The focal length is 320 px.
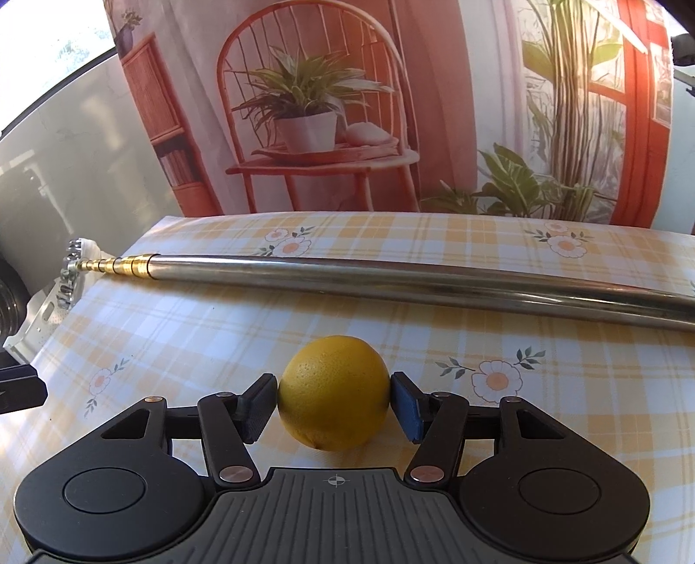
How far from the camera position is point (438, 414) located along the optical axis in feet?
0.270

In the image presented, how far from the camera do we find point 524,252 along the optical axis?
0.259m

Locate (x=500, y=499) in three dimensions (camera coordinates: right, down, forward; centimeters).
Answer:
(3.1, 3.6, 4.6)

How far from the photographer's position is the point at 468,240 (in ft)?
0.951

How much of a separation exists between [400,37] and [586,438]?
0.606 metres

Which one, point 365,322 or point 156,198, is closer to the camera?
point 365,322

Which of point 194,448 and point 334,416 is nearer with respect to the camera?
point 334,416

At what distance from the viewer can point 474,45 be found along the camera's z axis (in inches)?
14.74

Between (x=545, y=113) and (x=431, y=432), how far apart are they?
0.594 meters

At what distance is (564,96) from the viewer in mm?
358

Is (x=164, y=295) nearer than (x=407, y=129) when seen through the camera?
Yes

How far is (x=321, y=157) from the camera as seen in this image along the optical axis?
662 millimetres

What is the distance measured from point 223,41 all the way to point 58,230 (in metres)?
1.011

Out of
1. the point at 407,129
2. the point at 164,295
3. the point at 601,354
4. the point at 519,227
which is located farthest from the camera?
the point at 407,129

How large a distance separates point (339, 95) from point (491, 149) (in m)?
0.306

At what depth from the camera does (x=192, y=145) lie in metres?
0.752

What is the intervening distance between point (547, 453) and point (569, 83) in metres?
0.599

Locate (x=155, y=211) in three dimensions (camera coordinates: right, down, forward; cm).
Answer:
(-71.9, -37.2, 114.5)

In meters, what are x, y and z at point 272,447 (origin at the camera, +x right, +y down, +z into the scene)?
(-0.037, 0.088, 0.181)

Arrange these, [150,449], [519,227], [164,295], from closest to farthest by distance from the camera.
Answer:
[150,449]
[519,227]
[164,295]

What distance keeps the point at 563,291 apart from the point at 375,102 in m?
0.513

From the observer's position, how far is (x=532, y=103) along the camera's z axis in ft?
1.315

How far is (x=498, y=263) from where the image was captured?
0.840 feet
